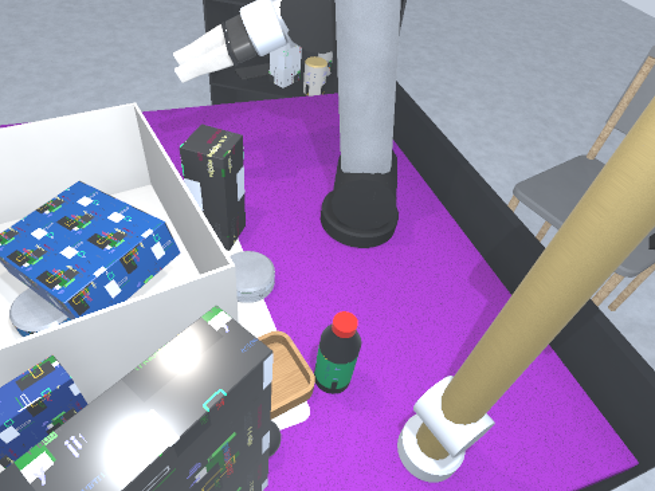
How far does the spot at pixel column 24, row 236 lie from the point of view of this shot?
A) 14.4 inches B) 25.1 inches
B)
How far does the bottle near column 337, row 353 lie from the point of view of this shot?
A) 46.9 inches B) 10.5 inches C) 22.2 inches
C)
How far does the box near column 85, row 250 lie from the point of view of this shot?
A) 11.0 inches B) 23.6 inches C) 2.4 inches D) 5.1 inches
B)
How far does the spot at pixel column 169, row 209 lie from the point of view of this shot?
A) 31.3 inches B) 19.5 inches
A)
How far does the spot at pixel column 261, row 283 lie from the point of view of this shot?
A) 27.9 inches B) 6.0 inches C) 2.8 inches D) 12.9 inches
A)
